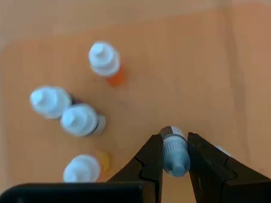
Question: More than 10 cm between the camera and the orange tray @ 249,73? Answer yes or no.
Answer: Yes.

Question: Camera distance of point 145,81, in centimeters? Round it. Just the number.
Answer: 15

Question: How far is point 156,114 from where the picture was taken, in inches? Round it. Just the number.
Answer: 6

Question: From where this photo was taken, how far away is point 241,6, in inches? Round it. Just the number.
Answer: 6

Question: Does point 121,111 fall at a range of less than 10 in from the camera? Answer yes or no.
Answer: Yes.

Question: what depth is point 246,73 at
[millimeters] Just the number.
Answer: 147

